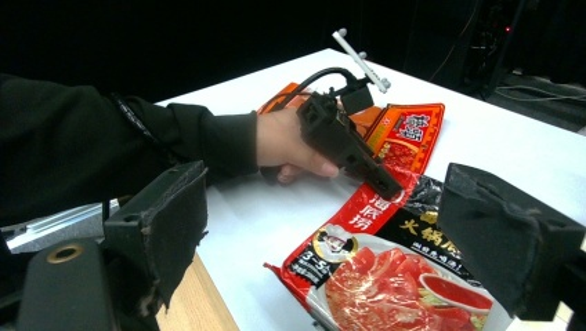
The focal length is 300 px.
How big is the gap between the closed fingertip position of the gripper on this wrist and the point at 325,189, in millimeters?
250

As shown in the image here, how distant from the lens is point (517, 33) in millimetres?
1366

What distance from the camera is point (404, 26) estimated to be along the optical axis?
142.5 centimetres

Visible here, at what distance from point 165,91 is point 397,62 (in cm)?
113.1

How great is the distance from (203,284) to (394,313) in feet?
0.561

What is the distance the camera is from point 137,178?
302mm

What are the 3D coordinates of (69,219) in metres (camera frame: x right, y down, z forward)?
(-0.934, 0.231, 1.252)

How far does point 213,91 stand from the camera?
0.596 meters

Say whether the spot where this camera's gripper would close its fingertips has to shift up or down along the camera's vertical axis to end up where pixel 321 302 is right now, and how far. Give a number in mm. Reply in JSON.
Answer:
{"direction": "down", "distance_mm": 95}

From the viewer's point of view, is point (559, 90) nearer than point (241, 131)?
No

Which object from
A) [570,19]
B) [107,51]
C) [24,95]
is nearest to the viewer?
[24,95]

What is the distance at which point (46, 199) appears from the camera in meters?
0.266

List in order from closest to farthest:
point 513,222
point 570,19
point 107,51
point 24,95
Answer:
point 513,222 < point 24,95 < point 107,51 < point 570,19

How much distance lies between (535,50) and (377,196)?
2185 millimetres

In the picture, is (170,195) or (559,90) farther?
(559,90)

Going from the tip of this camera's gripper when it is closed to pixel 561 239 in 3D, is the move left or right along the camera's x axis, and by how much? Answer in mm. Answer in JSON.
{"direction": "right", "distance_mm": 45}

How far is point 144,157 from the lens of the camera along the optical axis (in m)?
0.298

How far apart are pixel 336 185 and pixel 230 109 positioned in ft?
0.870

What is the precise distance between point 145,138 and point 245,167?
104 mm

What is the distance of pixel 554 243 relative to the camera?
2.37 inches

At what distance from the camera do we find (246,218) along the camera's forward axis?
0.333 metres

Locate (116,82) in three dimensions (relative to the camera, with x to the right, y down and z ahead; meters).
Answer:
(-0.625, -0.297, 1.064)

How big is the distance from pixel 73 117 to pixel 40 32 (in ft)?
2.929

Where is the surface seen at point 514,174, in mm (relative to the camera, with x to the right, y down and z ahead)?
(268, 11, 359)

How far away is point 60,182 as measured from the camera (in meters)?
0.268

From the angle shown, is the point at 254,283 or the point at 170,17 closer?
the point at 254,283

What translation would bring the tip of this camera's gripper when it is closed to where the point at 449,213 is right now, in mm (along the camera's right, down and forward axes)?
(39, 8, -22)
